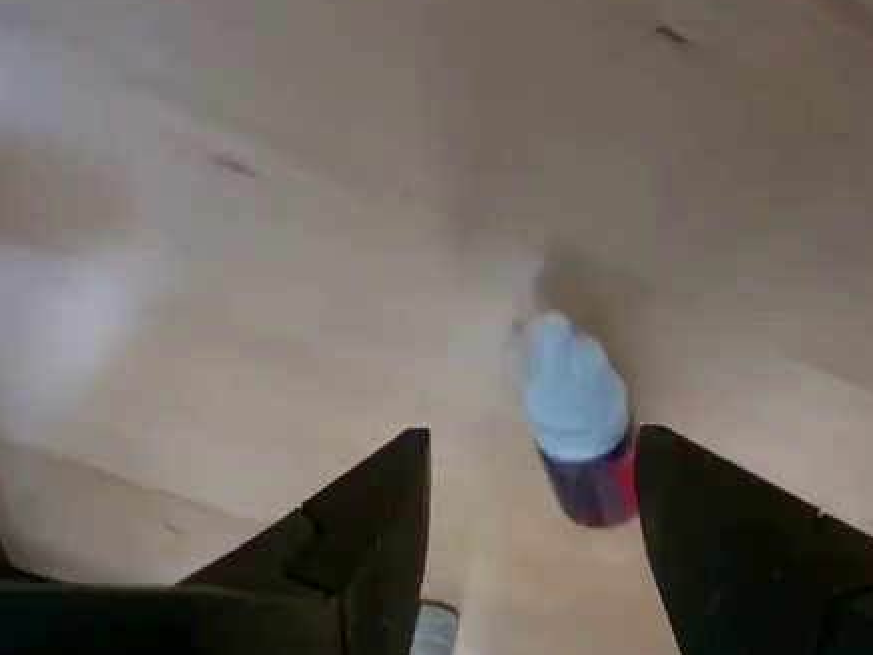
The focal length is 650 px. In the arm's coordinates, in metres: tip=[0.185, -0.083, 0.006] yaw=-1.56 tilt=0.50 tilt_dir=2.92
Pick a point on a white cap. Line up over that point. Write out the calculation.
White cap: at (574, 386)
Going straight down, the gripper lands at: (518, 391)
Error right in the image ≈ 0.010 m
Error up in the image ≈ 0.005 m
Image right, in the arm's axes = (cos(yaw), sin(yaw)) = (cos(-1.56), sin(-1.56)) = (0.011, -1.000)
Image up, in the arm's axes = (-sin(yaw), cos(yaw)) = (1.000, 0.011)
Move = error right · image right + error up · image up = 0.010 · (0.011, -1.000) + 0.005 · (1.000, 0.011) = (0.005, -0.010) m
Target = tip + move = (0.185, -0.083) + (0.005, -0.010) = (0.190, -0.093) m
Length of the move = √(0.005² + (-0.010)²) = 0.011 m
Lined up before the move (within 0.02 m)? 0.011 < 0.02, so yes
